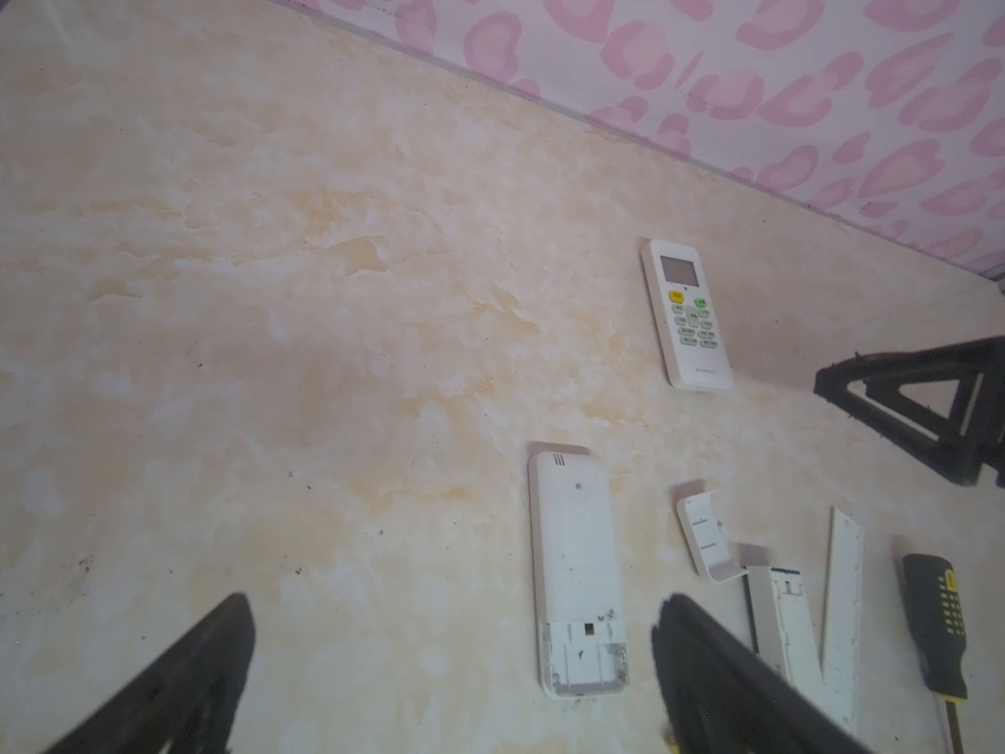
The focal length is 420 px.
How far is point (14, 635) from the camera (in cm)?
18.6
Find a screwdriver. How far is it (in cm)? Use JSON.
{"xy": [933, 605], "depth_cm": 32.2}
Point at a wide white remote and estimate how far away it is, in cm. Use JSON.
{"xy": [686, 321], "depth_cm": 35.6}
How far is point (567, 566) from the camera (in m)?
0.25
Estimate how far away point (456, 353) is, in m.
0.30
